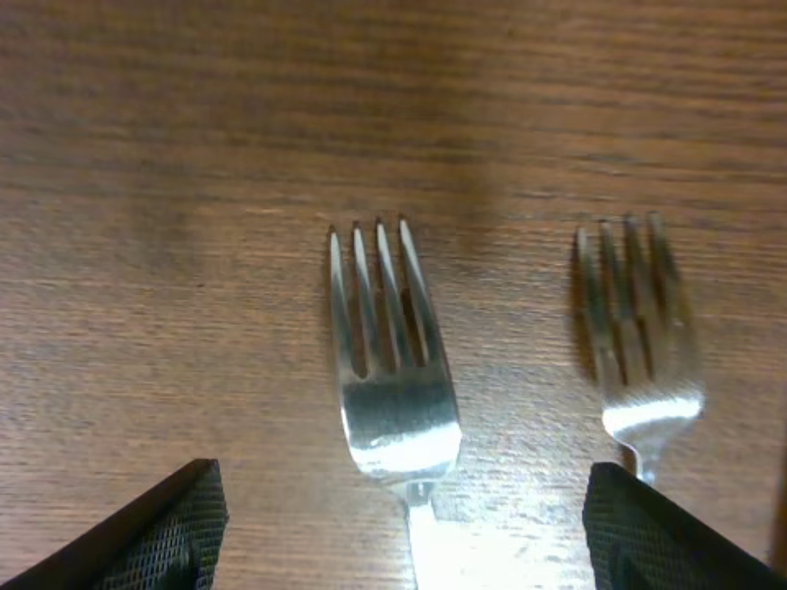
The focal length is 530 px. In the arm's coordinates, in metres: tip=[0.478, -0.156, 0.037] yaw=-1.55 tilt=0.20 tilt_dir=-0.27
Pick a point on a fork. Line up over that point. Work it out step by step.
Fork: at (397, 400)
Where the gripper would land: (391, 420)
Error right in the image ≈ 0.002 m
Error up in the image ≈ 0.005 m
Image right, in the arm's axes = (cos(yaw), sin(yaw)) = (cos(-1.55), sin(-1.55)) = (0.021, -1.000)
Image up, in the arm's axes = (-sin(yaw), cos(yaw)) = (1.000, 0.021)
Move = error right · image right + error up · image up = 0.002 · (0.021, -1.000) + 0.005 · (1.000, 0.021) = (0.005, -0.002) m
New position = tip + move = (0.478, -0.156) + (0.005, -0.002) = (0.483, -0.158) m
Distance to move = √(0.005² + (-0.002)²) = 0.005 m
Already lined up (within 0.02 m)? 0.005 < 0.02, so yes
